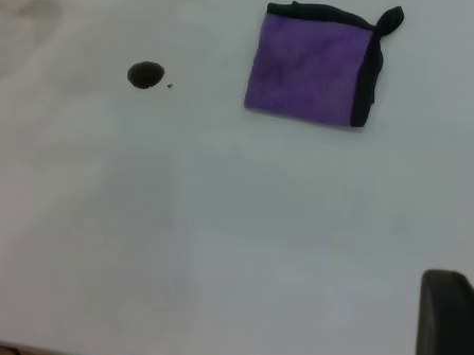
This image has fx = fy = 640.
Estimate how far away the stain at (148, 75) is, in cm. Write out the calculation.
Physical size ~ 3.4 cm
Endpoints: (127, 75), (163, 75)
Size in pixels = 163 - 127 = 36 px
Depth = focal length * physical size / size in pixels = 640 * 3.4 / 36 = 60.4 cm
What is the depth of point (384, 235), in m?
0.502
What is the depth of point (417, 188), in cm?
52.3
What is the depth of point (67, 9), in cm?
64.7
